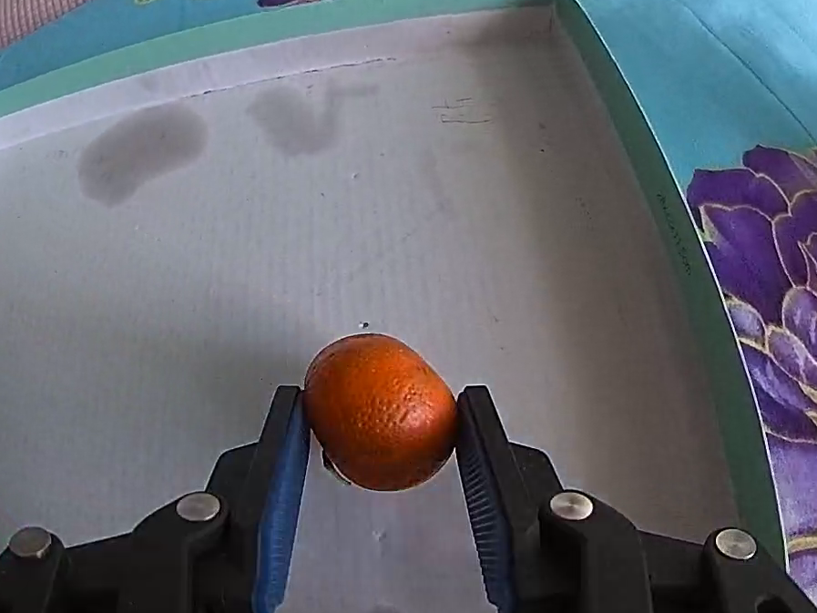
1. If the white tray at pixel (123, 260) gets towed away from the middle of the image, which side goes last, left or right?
Right
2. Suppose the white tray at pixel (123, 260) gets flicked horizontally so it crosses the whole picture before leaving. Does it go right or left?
Right
